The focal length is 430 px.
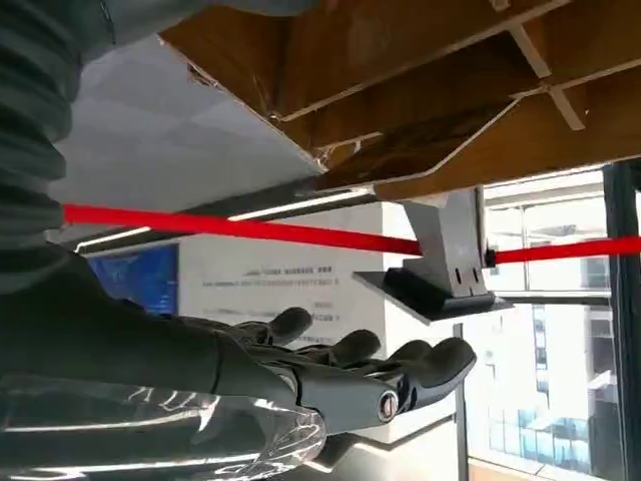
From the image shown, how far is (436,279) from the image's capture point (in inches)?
48.53

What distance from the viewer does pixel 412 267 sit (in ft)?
4.268

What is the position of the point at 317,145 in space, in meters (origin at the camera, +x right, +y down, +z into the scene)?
(-0.001, -0.042, 0.194)

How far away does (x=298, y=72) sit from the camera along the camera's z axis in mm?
173

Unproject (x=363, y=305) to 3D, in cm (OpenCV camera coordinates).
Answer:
(33.7, 50.3, 336.0)

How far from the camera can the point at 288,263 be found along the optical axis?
4.023 m

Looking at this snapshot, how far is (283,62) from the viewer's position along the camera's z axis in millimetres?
181

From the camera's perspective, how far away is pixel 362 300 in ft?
11.066

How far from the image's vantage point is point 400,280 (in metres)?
1.290

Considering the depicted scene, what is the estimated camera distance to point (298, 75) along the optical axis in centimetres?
17.3

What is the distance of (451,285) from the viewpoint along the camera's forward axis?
3.926 feet
